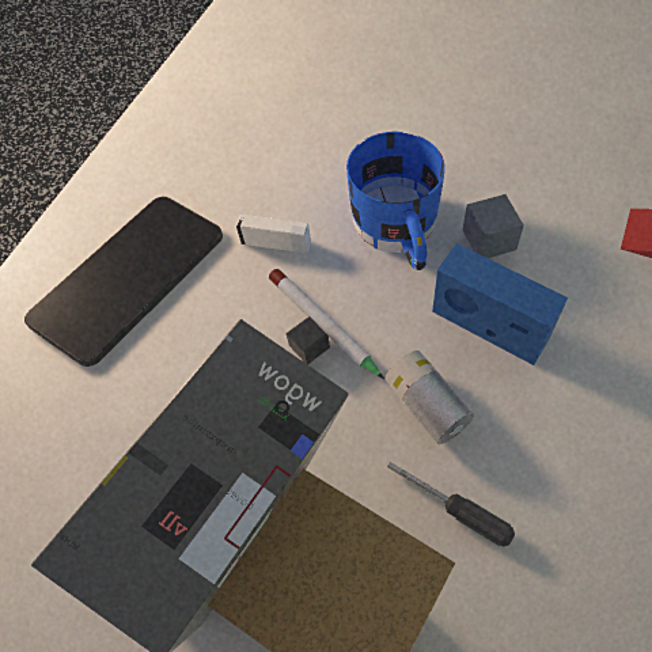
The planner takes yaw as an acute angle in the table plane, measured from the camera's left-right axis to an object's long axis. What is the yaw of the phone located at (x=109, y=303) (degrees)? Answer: ~54 deg
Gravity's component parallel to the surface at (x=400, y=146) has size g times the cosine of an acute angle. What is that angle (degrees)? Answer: ~2 deg
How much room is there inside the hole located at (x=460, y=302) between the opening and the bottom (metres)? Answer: ~0.005 metres
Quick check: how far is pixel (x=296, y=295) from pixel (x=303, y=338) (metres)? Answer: ~0.048 metres
